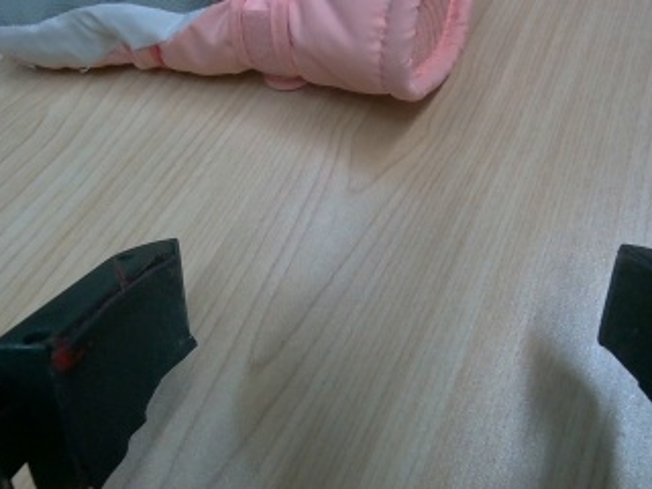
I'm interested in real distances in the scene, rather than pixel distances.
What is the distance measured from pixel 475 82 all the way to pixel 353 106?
0.144ft

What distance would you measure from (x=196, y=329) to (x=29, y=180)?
0.093 meters

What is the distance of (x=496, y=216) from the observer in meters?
0.124

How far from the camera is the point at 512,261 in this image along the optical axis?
0.116 m

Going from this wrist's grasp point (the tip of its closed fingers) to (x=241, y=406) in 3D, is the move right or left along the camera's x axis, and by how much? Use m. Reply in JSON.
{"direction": "left", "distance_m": 0.037}

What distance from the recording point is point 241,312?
122mm

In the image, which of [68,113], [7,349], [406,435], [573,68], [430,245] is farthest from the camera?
[68,113]

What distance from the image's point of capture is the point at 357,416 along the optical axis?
0.103 m

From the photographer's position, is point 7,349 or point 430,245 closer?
point 7,349

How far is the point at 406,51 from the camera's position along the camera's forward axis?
12.4 cm

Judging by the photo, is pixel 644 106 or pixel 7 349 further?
pixel 644 106

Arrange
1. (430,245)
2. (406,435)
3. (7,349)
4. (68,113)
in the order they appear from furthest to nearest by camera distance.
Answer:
(68,113) → (430,245) → (406,435) → (7,349)

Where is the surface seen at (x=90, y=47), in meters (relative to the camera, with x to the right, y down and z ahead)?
(-0.092, -0.077, 0.178)

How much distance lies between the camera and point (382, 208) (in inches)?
5.19

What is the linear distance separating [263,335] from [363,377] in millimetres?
29

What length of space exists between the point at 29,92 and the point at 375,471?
0.650 feet

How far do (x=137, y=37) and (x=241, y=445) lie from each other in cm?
14.7

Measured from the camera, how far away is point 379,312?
115 millimetres

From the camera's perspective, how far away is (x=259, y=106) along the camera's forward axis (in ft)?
0.536

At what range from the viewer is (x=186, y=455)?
105 mm

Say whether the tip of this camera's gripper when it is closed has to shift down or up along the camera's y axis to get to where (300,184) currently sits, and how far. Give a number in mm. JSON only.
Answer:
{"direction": "up", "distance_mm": 27}

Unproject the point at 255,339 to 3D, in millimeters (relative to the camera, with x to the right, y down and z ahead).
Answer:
(-18, 25, 117)

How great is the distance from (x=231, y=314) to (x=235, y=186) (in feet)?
0.147

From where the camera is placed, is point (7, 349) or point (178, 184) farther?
point (178, 184)

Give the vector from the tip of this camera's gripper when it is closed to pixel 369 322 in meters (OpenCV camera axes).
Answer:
(-0.005, 0.013, 0.001)

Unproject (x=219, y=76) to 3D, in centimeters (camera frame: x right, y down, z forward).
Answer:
(-4.2, -6.6, 17.6)

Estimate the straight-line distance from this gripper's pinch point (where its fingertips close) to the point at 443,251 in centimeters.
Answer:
1.9
